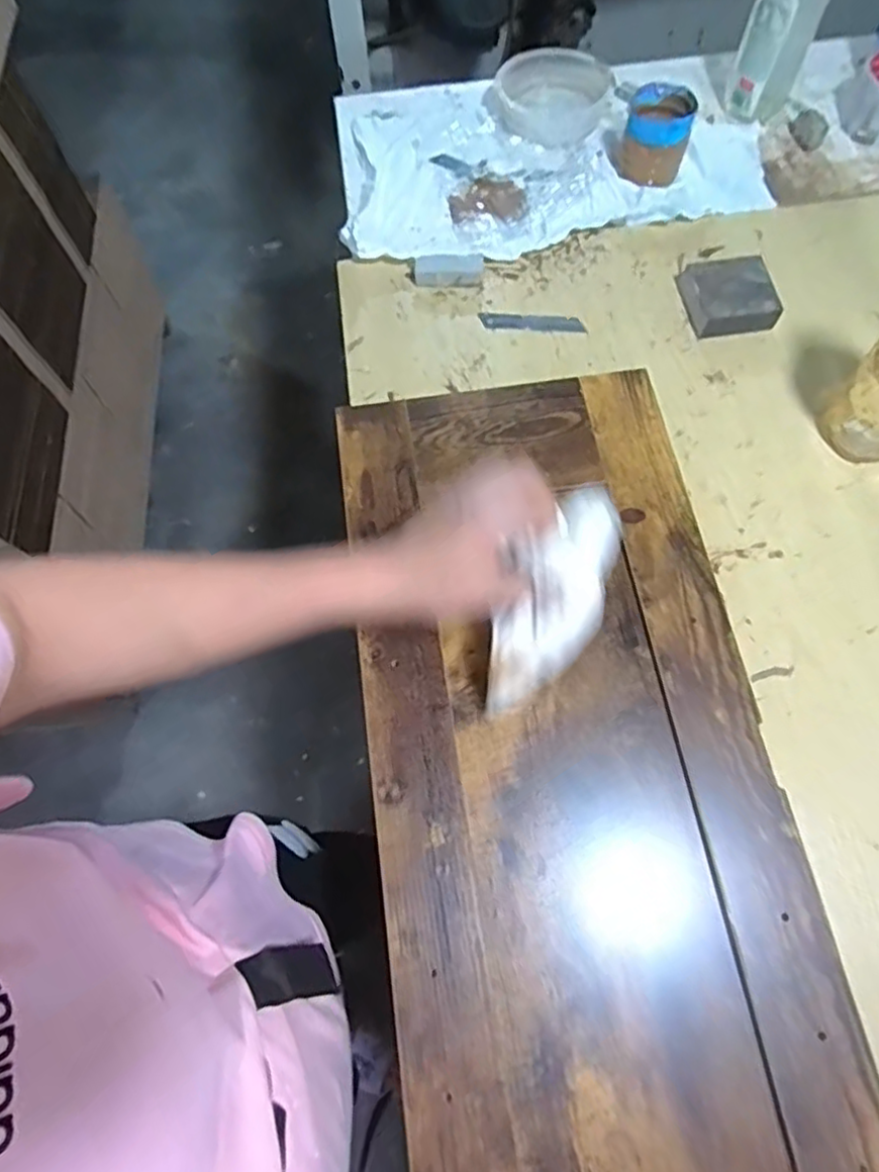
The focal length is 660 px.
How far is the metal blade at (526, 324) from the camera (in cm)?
62.3
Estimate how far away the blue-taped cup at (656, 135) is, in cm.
67.5
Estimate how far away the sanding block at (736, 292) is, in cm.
61.0
